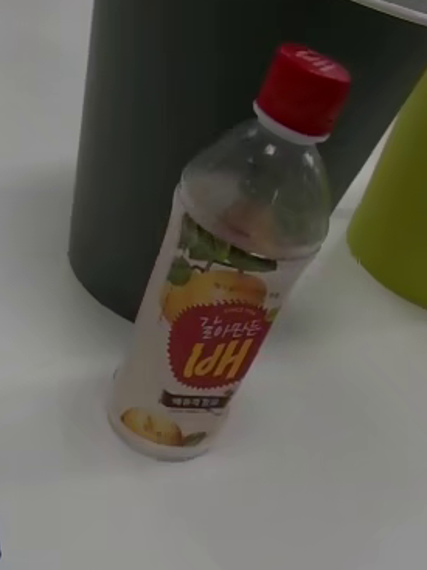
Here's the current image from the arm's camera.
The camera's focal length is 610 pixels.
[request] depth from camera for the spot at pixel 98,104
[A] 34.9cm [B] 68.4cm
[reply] [A]
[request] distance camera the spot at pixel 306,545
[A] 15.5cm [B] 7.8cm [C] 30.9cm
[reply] [C]
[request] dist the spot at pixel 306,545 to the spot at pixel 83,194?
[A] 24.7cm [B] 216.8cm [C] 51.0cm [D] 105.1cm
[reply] [A]
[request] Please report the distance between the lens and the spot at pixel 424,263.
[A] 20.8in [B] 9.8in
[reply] [A]
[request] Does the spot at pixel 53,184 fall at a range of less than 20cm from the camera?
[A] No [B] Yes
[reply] [A]
